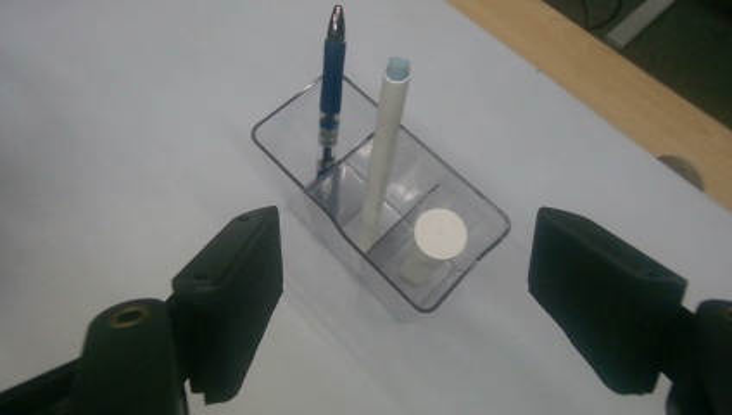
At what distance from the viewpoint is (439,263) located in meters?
0.189

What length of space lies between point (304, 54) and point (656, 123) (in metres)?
0.335

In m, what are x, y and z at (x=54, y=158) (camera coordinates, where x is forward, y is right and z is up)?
(0.294, -0.247, 0.039)

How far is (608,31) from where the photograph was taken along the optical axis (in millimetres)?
1281

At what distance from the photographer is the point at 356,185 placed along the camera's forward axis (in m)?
0.258

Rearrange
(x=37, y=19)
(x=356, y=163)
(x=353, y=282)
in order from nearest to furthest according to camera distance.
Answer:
1. (x=356, y=163)
2. (x=353, y=282)
3. (x=37, y=19)

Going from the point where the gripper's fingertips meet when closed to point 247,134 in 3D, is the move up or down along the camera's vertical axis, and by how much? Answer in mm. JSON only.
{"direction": "up", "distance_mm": 67}

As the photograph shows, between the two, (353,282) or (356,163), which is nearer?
(356,163)

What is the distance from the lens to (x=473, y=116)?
1.056ft

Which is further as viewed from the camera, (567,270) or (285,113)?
(285,113)

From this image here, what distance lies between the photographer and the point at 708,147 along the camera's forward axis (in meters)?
0.343

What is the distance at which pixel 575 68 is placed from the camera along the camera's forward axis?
370 mm

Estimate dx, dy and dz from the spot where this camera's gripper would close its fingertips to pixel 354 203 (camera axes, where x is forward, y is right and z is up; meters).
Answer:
(0.167, -0.017, 0.010)

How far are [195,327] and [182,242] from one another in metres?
0.235

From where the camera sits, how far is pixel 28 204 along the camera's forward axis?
0.919 ft

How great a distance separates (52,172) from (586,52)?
0.493m

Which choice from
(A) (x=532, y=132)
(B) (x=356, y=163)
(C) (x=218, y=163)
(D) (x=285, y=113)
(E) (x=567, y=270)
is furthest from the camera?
(A) (x=532, y=132)

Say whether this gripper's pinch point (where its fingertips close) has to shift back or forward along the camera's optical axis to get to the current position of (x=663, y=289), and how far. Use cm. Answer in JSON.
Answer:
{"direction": "back", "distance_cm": 4.8}

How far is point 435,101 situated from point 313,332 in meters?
0.214

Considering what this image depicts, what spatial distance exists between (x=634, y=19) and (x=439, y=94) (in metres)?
1.386

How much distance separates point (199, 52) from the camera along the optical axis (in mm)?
336

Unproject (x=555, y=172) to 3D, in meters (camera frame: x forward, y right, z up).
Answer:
(0.306, 0.154, 0.029)

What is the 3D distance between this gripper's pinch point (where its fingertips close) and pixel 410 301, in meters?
0.081

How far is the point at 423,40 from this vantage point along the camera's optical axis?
0.350 m

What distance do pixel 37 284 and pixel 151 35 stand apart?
0.228 m

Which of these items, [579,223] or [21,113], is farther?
[21,113]

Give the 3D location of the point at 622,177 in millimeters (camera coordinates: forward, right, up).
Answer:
(307, 211, 25)
